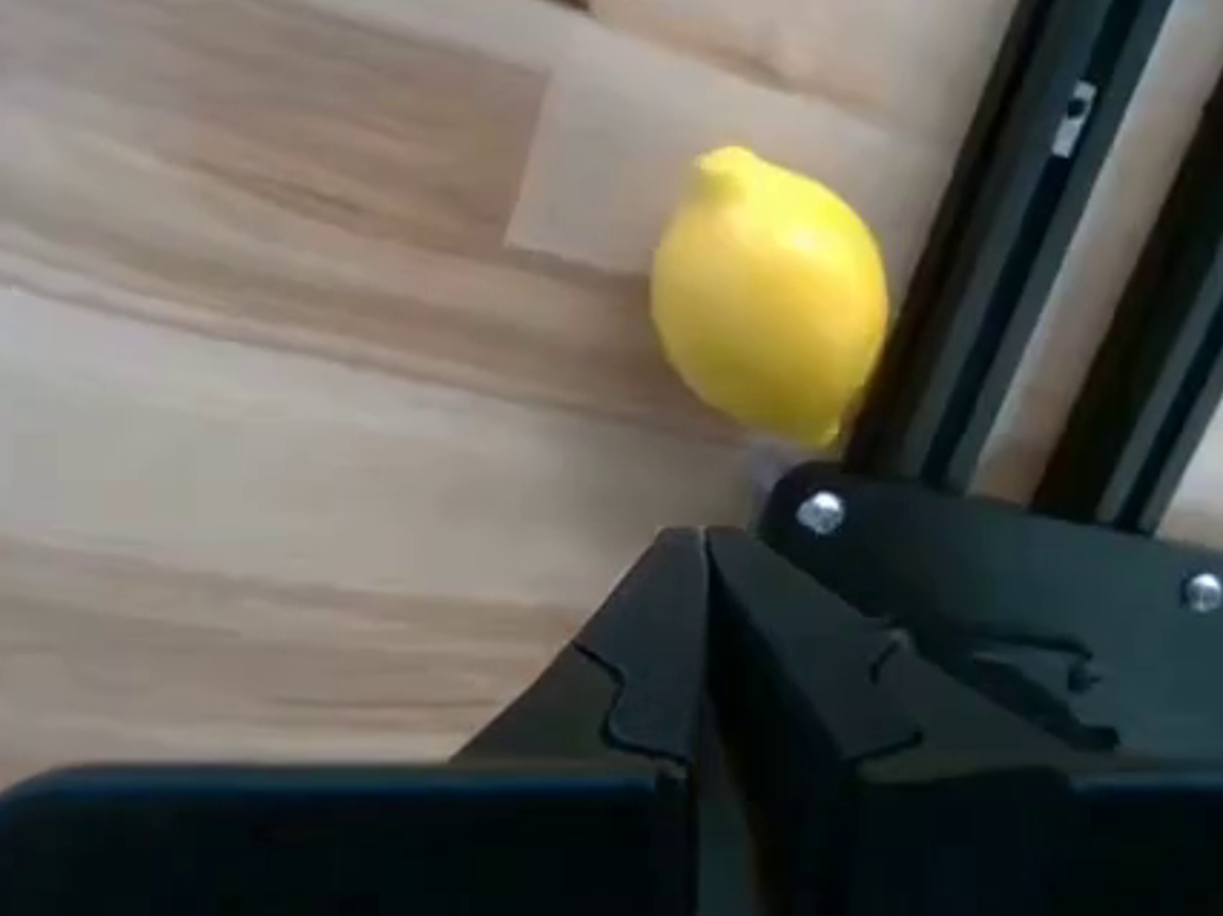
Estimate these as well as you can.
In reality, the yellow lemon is 4.8 cm wide.
